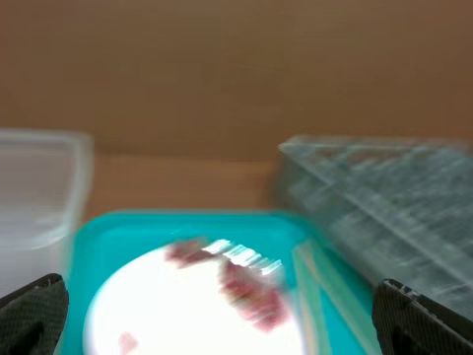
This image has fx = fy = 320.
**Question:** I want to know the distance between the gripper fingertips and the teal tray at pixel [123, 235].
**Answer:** approximately 31.5 cm

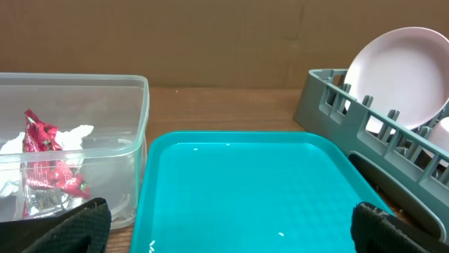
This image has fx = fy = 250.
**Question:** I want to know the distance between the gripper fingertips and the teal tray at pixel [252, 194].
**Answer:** approximately 24.1 cm

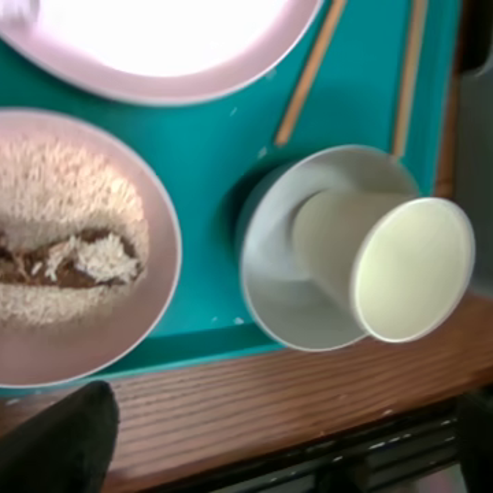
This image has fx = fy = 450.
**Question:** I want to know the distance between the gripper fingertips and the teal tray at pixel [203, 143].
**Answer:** approximately 18.0 cm

